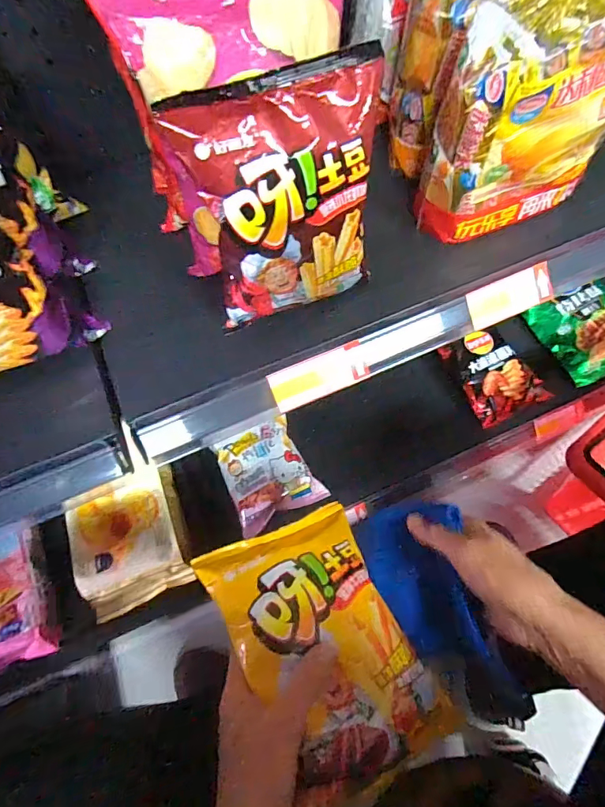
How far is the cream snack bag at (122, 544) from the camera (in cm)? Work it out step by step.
Opposite edges: (71, 567), (181, 522)
Real size: about 15.9 cm
Apparent size = sqrt((181 - 71)^2 + (567 - 522)^2) = 119 px
Focal length: about 450 px
Distance = focal length * real size / apparent size = 450 * 15.9 / 119 = 60.1 cm
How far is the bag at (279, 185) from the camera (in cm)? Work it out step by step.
Opposite edges: (152, 126), (382, 59)
Real size: about 18.3 cm
Apparent size = sqrt((382 - 152)^2 + (126 - 59)^2) = 240 px
Distance = focal length * real size / apparent size = 450 * 18.3 / 240 = 34.3 cm
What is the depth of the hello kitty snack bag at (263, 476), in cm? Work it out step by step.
Opposite edges: (219, 441), (265, 529)
Real size: about 14.4 cm
Apparent size = sqrt((265 - 219)^2 + (529 - 441)^2) = 99 px
Distance = focal length * real size / apparent size = 450 * 14.4 / 99 = 65.5 cm
